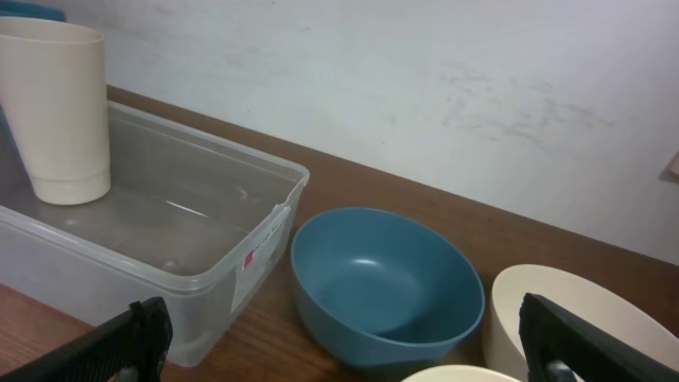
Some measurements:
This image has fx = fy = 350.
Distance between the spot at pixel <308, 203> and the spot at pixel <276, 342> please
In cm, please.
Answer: 23.2
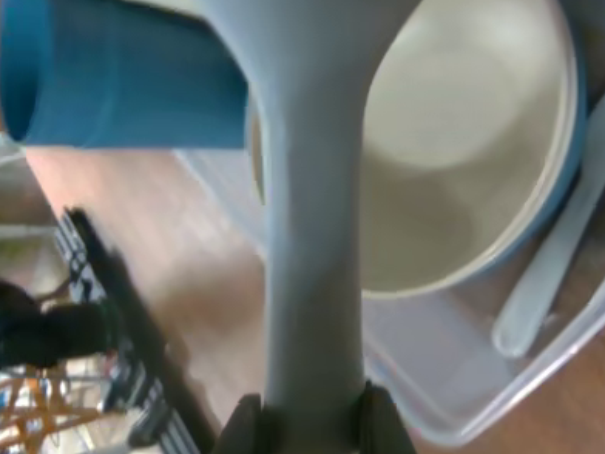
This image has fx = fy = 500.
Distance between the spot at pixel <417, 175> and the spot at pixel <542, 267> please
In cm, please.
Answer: 8.5
